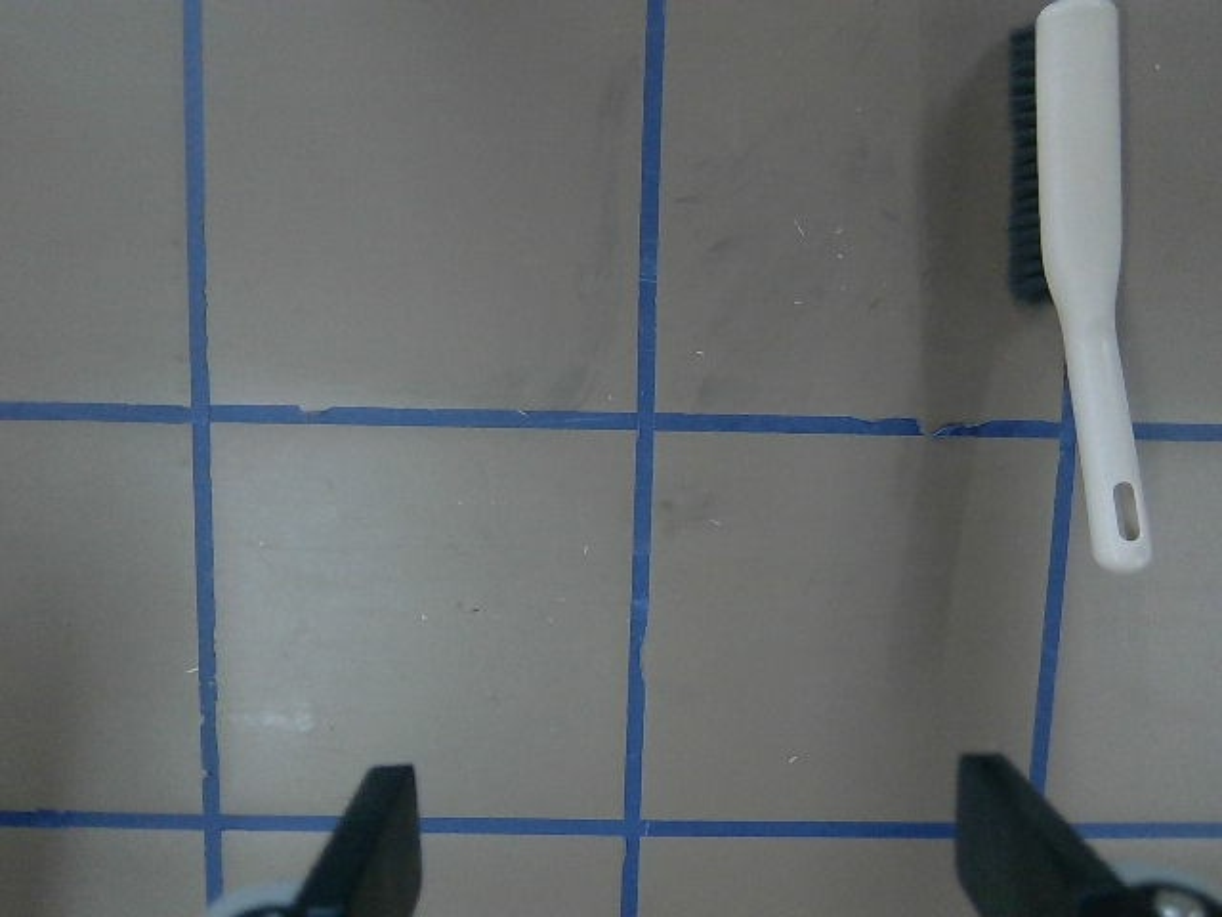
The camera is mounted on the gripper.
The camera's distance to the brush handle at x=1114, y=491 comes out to 41.8 cm.
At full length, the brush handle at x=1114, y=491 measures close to 12.0 cm.
